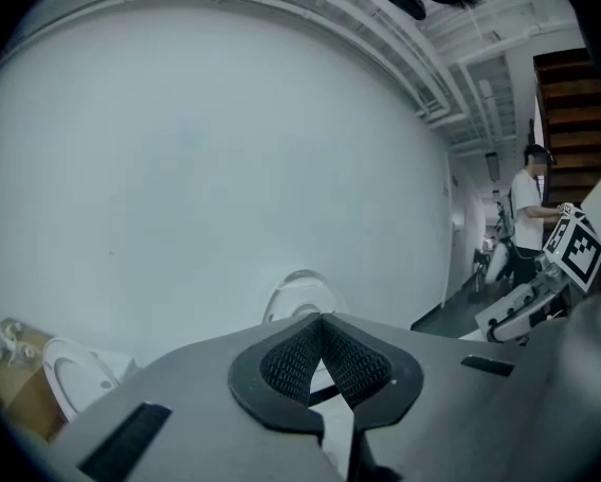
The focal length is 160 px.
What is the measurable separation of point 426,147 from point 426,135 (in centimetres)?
21.1

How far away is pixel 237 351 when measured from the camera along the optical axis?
65mm

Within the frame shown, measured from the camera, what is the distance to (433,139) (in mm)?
1335

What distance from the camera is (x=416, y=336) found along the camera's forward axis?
0.066 m

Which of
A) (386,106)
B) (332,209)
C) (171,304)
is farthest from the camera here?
(386,106)

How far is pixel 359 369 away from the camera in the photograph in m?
0.068

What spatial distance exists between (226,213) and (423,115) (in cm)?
217.9

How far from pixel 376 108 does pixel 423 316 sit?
1.954 meters

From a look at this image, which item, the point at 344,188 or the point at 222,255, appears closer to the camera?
the point at 222,255

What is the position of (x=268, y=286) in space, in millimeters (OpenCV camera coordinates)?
(-134, 188, 646)

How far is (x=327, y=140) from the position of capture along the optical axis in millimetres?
726

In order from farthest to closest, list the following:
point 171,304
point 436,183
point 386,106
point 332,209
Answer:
point 436,183
point 386,106
point 332,209
point 171,304

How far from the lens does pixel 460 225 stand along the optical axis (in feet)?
5.889

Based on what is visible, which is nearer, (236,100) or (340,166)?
(236,100)

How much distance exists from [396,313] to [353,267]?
2.109 ft

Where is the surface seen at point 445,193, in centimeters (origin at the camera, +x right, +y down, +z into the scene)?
(177.6, -58.0, 145.9)

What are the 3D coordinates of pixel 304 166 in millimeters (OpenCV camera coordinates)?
(13, -337, 683)

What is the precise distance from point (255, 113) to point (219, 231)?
0.525m

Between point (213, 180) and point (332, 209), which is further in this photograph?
point (332, 209)

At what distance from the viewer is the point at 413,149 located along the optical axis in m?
1.094

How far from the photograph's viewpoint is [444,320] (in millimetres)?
1260

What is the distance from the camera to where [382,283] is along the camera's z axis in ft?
3.096

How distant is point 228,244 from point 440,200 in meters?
2.039
